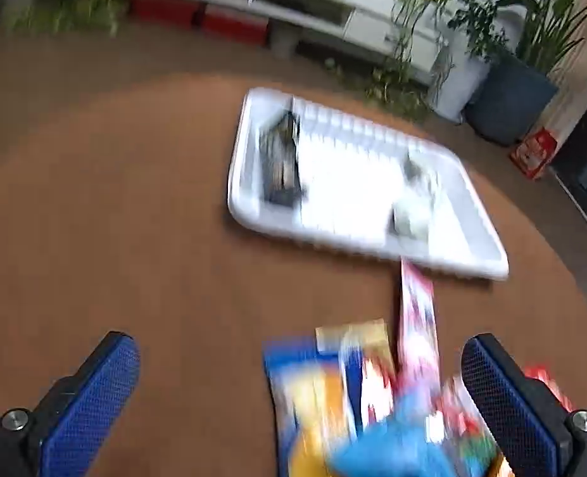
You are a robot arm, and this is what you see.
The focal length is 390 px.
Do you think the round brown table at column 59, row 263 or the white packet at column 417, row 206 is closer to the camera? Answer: round brown table
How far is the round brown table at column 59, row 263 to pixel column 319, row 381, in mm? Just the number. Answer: 215
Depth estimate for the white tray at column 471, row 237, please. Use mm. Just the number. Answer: 435
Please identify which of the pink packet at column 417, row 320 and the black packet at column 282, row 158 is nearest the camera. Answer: pink packet
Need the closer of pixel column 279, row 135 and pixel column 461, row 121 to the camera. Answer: pixel column 279, row 135
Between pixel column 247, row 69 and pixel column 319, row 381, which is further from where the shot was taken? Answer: pixel column 247, row 69
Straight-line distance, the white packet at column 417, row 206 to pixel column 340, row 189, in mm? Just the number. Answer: 89
